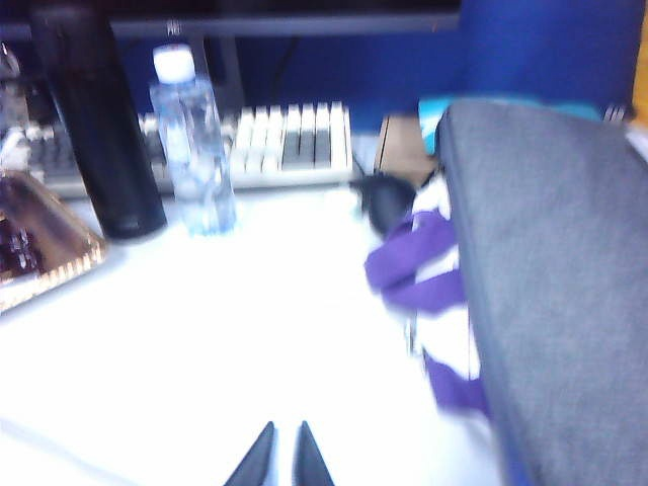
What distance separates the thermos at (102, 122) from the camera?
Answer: 412 mm.
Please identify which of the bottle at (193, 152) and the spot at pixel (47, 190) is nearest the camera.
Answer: The bottle at (193, 152).
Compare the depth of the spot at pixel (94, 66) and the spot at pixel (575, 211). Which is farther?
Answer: The spot at pixel (94, 66).
